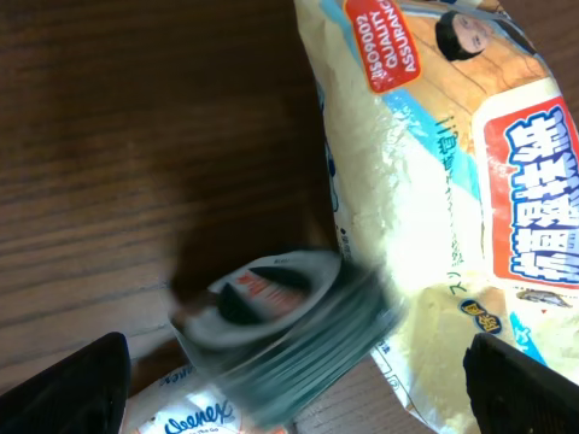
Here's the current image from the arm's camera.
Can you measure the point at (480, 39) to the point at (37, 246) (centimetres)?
Roughly 17.3 centimetres.
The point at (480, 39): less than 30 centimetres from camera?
yes
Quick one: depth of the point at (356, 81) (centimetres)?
Around 11.7 centimetres.
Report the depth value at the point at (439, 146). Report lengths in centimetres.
The camera is 12.8 centimetres from the point at (439, 146).
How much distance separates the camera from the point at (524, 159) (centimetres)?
It's about 13.8 centimetres away.
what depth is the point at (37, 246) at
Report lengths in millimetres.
It's about 149 millimetres away.
